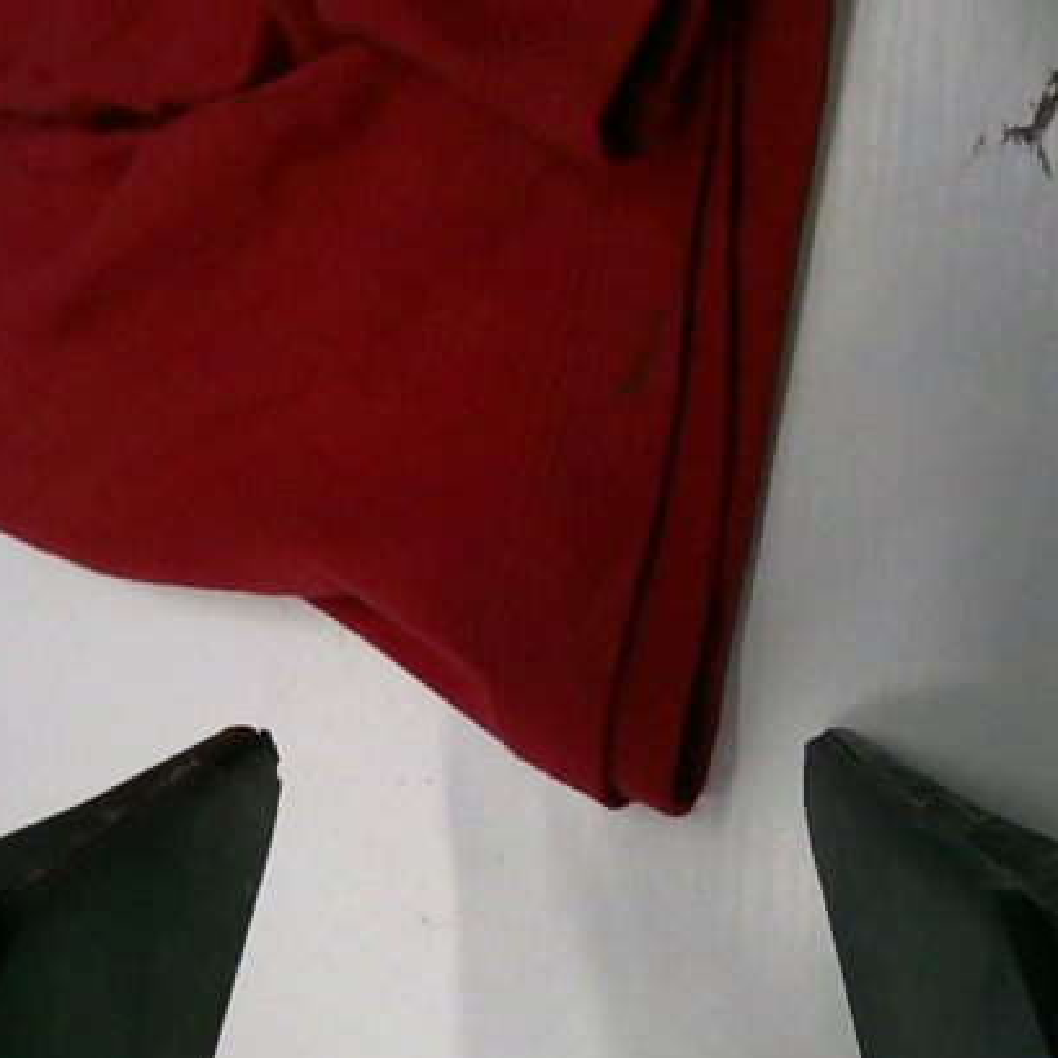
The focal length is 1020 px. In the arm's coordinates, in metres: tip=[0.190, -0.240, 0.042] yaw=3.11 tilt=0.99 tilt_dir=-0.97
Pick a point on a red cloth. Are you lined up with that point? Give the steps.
Red cloth: pixel (373, 309)
Spot straight below the gripper: (599, 727)
Offset right in the picture ≈ -0.056 m
Offset up in the picture ≈ 0.071 m
Picture right, in the arm's axes = (cos(yaw), sin(yaw)) = (cos(3.11), sin(3.11)) = (-1.000, 0.032)
Picture up, in the arm's axes = (-sin(yaw), cos(yaw)) = (-0.032, -1.000)
Move = offset right * picture right + offset up * picture up = -0.056 * (-1.000, 0.032) + 0.071 * (-0.032, -1.000) = (0.054, -0.073) m
Goal = tip + move = (0.190, -0.240) + (0.054, -0.073) = (0.244, -0.313) m
Distance to move = sqrt(0.054^2 + (-0.073)^2) = 0.091 m
Lined up (within 0.02 m)? 0.091 >= 0.02, so no
